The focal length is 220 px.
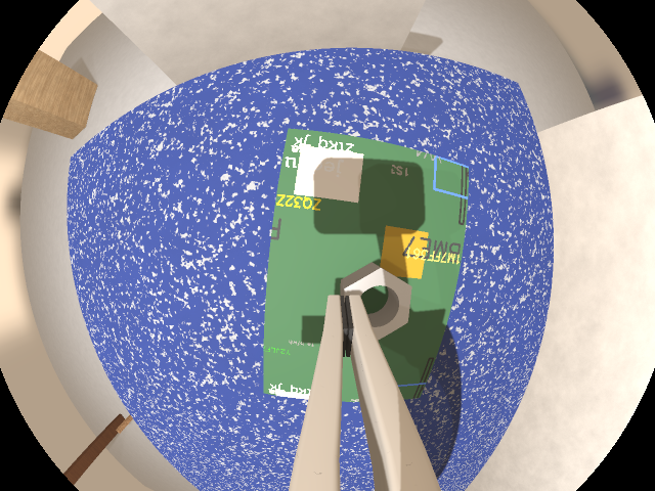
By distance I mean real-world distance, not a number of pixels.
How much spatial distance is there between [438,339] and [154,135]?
295mm

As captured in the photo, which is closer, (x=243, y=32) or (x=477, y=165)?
(x=477, y=165)

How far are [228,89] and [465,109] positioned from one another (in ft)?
0.683

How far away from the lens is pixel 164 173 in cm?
13.8

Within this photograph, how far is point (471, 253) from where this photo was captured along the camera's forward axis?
0.504 ft

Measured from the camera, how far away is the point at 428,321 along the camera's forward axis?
0.454 feet

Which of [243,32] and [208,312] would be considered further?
[243,32]

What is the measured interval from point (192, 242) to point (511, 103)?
13.67 inches

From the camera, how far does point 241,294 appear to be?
0.149m

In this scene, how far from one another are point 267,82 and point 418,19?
5.719 ft

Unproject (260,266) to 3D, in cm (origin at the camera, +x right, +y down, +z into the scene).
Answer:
(-4.7, 1.5, 14.8)

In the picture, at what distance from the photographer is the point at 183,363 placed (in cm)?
15.2

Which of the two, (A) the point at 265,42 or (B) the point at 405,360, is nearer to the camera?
(B) the point at 405,360

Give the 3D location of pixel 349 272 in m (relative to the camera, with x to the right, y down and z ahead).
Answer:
(0.014, 0.017, 0.133)

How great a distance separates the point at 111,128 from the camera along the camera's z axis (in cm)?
12.9

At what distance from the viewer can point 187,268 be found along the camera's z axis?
0.145 m

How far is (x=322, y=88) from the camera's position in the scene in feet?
0.455
